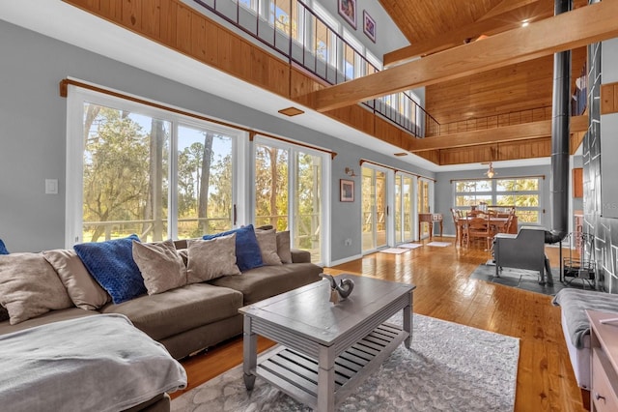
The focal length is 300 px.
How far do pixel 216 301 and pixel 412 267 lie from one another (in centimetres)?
392

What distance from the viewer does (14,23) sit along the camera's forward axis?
216 centimetres

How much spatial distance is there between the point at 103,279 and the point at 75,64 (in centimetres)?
178

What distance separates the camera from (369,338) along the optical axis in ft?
6.92

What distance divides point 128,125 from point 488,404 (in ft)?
11.5

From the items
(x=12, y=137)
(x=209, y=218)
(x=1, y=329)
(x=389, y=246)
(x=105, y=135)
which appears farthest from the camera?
(x=389, y=246)

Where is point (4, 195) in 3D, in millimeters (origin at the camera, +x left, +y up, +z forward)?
(2179, 73, 2117)

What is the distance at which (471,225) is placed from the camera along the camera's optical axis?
23.9ft

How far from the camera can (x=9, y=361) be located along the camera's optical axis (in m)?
1.09

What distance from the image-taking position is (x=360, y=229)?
6137mm

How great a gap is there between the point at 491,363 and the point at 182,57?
3401mm

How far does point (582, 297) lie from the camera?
2078mm

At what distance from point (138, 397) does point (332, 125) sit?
4.11 m

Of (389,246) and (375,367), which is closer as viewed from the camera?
(375,367)

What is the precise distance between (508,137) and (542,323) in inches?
173

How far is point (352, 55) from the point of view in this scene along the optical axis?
5805 mm

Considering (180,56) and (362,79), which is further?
(362,79)

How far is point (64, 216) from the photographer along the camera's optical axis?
240 cm

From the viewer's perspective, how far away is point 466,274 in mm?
4691

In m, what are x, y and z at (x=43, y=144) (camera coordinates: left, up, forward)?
(2.06, 0.48, 2.30)

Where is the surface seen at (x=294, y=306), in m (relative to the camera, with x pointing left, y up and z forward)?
(0.09, -0.63, 1.85)

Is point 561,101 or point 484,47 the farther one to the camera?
point 561,101

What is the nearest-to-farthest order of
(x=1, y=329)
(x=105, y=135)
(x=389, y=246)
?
(x=1, y=329)
(x=105, y=135)
(x=389, y=246)
